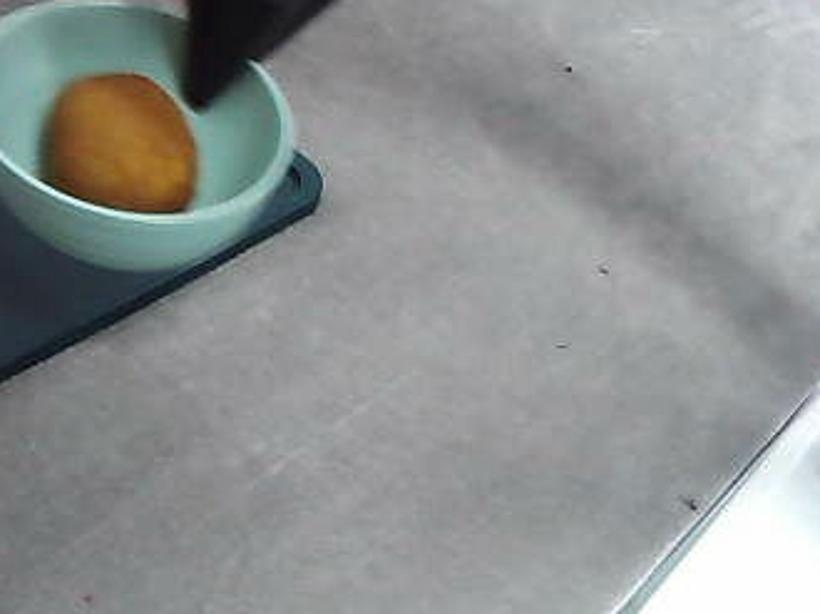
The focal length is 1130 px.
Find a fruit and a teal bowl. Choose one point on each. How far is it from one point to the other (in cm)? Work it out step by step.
Fruit: pixel (120, 145), depth ≈ 49.0 cm
Teal bowl: pixel (43, 45), depth ≈ 49.2 cm
Offset across the image ≈ 5.5 cm
Depth offset = 49.2 − 49.0 = 0.2 cm
Straight-line distance = √(offset across the image² + depth offset²) = √(5.5² + 0.2²) = 5.5 cm
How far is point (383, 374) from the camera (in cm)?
53.3
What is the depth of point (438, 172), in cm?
64.3
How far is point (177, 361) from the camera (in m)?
0.505
